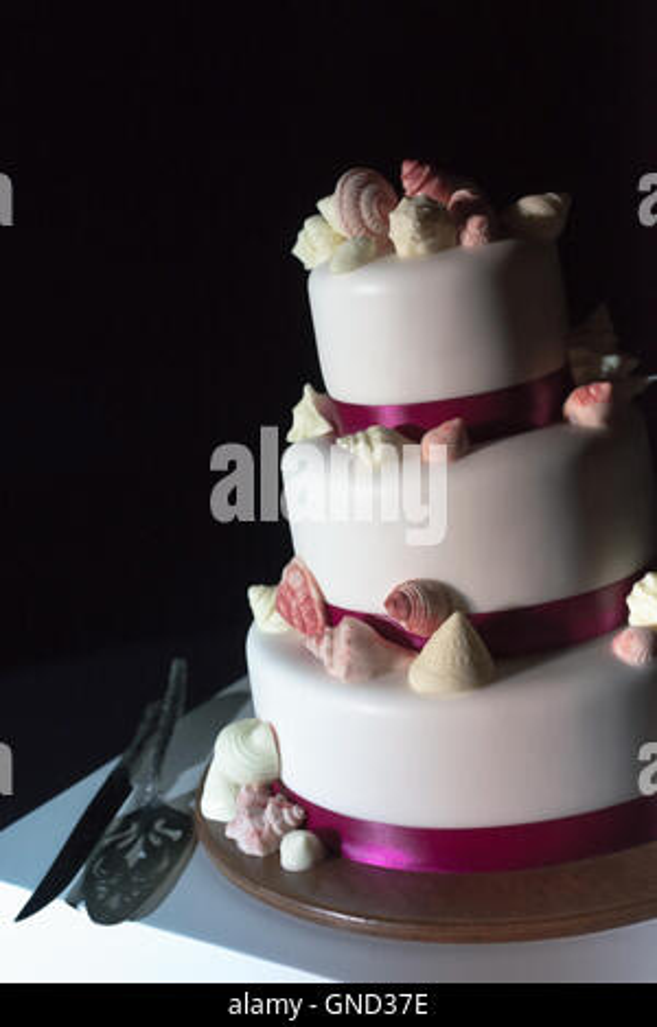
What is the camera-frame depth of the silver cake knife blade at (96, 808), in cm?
163.8
